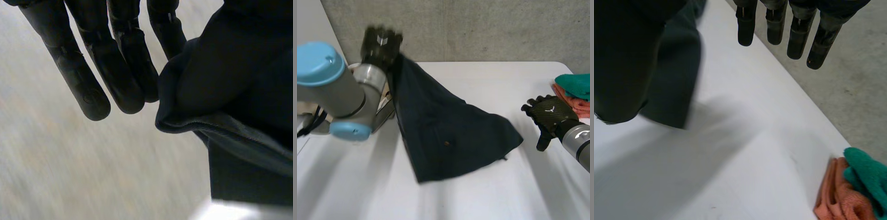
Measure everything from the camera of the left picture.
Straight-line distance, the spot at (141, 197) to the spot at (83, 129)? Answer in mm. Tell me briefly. 229 millimeters
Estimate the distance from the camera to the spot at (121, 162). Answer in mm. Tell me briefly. Estimated at 568 millimeters.
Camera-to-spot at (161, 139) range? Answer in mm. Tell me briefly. Approximately 582 millimeters.
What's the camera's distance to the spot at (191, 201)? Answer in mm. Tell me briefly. Maybe 566 millimeters.
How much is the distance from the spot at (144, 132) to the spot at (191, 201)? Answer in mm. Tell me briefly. Somewhere around 219 millimeters.
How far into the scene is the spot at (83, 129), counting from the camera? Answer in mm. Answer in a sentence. The spot at (83, 129) sits about 572 millimeters away.
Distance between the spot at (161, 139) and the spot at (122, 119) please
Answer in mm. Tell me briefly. 116 millimeters or so.
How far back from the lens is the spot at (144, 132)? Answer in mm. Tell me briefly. Roughly 581 millimeters.
